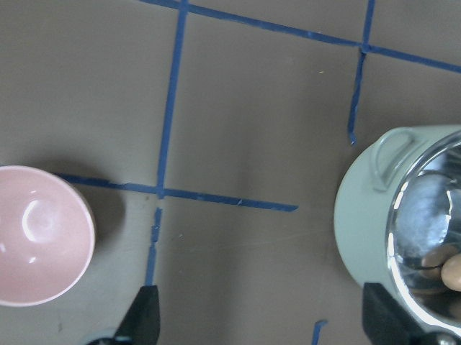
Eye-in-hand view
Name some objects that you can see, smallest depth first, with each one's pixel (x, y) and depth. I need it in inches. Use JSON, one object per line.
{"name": "pink bowl", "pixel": [47, 236], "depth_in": 16.8}
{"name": "brown egg", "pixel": [438, 256], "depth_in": 19.0}

